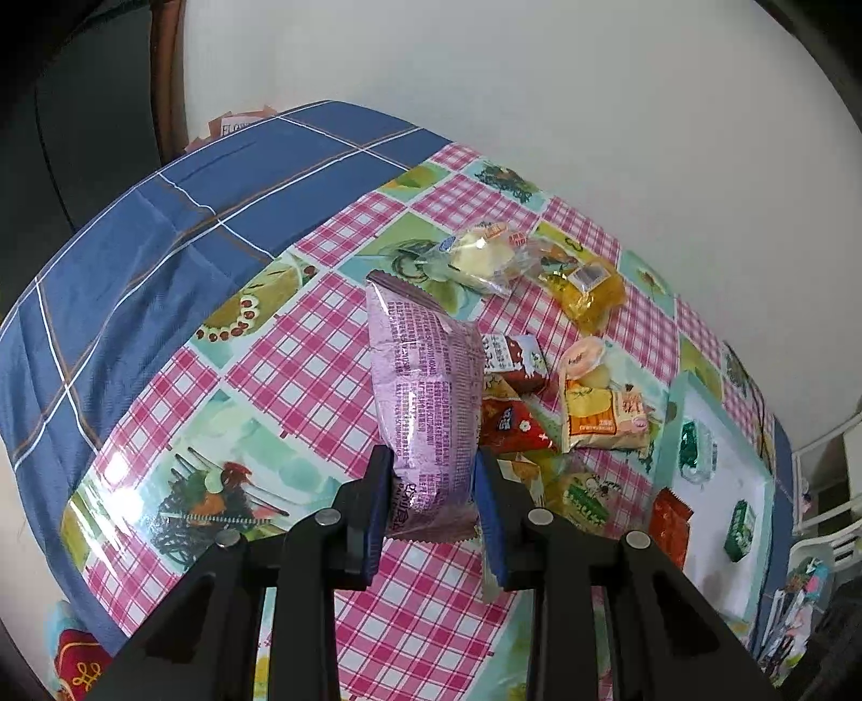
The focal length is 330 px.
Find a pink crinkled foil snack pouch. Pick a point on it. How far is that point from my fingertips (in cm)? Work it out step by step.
Where the fingertips would meet: at (429, 456), depth ~ 13.1 cm
Pink crinkled foil snack pouch: at (426, 356), depth ~ 10.4 cm
Ahead = object depth - fingertip depth = 10.4 - 13.1 = -2.7 cm
Right of the fingertips ~ -0.1 cm
Down from the fingertips ~ -3.9 cm
Total distance = sqrt(ahead**2 + right**2 + down**2) = sqrt((-2.7)**2 + (-0.1)**2 + (-3.9)**2) = 4.7 cm
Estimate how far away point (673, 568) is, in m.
0.050
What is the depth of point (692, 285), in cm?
39.3
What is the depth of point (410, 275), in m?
0.276
